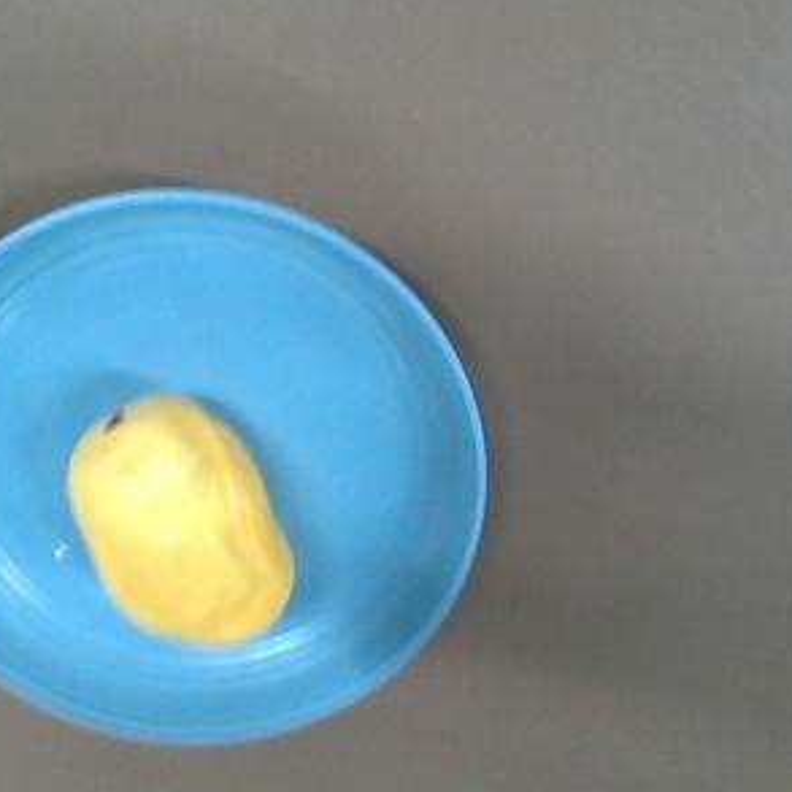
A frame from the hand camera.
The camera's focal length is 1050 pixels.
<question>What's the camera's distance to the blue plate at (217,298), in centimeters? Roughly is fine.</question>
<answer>That's 33 cm.</answer>
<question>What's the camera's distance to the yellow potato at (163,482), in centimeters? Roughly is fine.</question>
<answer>That's 31 cm.</answer>
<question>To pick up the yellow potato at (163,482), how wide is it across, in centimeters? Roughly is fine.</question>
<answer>Maybe 6 cm.</answer>
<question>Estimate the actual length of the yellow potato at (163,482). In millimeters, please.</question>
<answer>It's about 84 mm long.</answer>
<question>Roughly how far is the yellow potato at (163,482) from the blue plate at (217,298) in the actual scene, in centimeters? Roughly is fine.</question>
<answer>They're about 6 cm apart.</answer>
